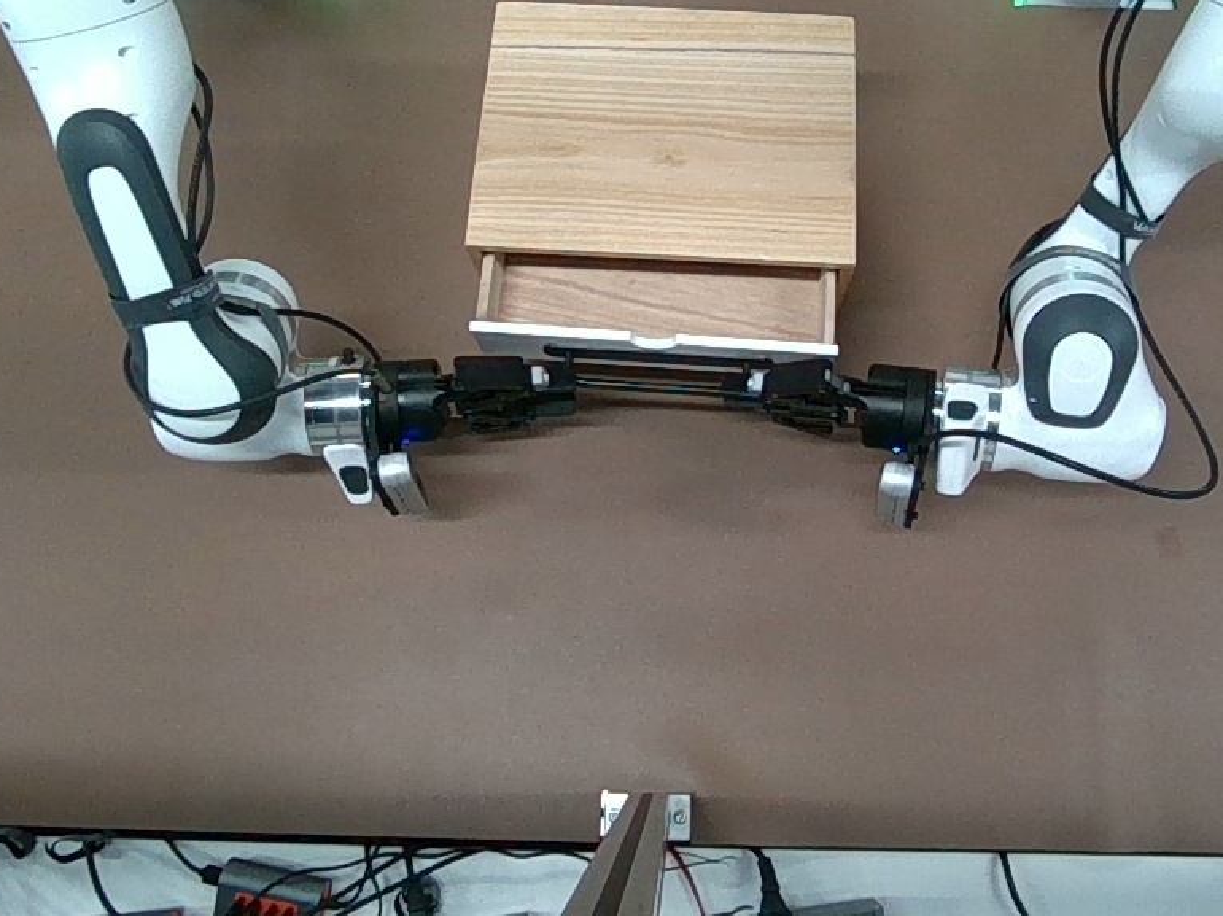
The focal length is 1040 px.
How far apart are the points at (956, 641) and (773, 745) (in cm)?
20.6
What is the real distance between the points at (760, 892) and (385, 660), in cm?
41.3
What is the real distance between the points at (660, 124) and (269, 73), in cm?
55.4
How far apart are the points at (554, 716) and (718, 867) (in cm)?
20.4
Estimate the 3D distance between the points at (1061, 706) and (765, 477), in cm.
35.5
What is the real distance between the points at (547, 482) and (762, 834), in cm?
39.0
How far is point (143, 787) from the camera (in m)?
0.974
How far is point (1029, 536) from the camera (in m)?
1.050
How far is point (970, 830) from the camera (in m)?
0.962
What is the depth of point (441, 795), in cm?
97.2
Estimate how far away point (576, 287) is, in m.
0.998
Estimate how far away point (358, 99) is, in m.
1.219
